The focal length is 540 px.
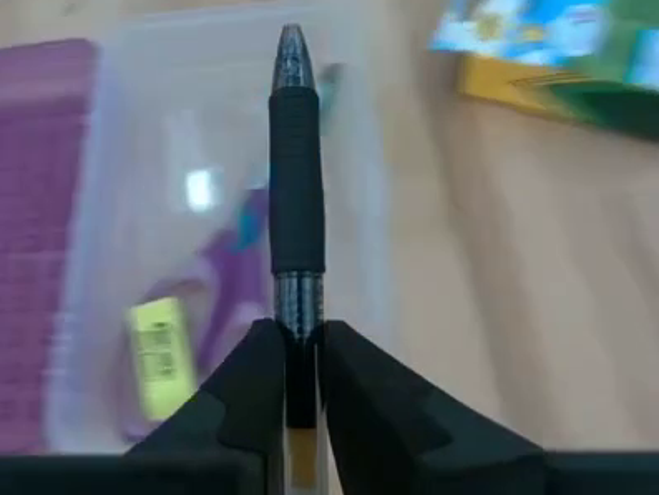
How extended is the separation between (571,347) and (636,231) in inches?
2.39

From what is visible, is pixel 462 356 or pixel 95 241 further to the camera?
pixel 95 241

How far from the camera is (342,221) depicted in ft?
0.845

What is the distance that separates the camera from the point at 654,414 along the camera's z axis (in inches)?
8.69

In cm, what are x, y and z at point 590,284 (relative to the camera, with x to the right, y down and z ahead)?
(10.8, 1.6, 24.2)

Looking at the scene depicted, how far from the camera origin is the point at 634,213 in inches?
9.97

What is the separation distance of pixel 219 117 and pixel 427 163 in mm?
110

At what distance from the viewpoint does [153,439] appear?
0.060 metres

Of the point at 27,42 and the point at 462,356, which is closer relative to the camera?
the point at 462,356

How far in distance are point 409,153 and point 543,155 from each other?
61 millimetres

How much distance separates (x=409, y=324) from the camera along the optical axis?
0.238m

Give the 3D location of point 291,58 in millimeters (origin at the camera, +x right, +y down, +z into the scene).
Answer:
(-8, -40, 115)

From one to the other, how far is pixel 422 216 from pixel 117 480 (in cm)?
23.4

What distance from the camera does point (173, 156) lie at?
0.904 feet

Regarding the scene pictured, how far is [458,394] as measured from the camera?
0.227m

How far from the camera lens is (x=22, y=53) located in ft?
0.948

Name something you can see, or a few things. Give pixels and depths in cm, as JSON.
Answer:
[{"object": "black pen", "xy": [291, 183], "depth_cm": 10.7}]

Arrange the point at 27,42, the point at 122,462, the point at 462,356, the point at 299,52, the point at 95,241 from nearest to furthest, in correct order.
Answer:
the point at 122,462 < the point at 299,52 < the point at 462,356 < the point at 95,241 < the point at 27,42
